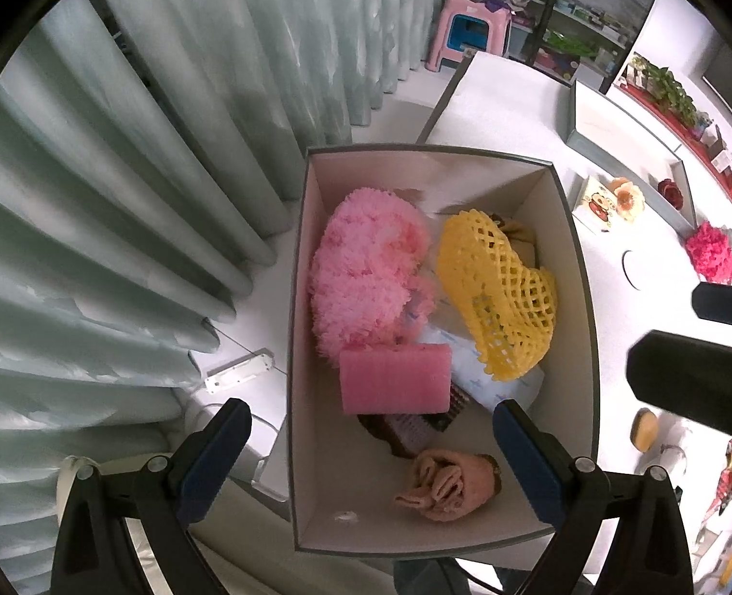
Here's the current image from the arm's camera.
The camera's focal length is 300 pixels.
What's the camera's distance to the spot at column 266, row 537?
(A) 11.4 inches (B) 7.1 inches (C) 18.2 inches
(C)

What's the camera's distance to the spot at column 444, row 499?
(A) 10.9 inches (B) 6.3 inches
(B)

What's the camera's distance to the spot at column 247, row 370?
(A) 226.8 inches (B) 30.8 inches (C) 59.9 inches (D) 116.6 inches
(B)

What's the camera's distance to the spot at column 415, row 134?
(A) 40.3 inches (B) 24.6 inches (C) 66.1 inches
(A)

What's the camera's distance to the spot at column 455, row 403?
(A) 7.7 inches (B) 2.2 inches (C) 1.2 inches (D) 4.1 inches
(A)

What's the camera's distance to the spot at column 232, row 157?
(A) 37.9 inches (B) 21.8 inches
(B)

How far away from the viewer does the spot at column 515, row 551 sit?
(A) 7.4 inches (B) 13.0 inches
(A)

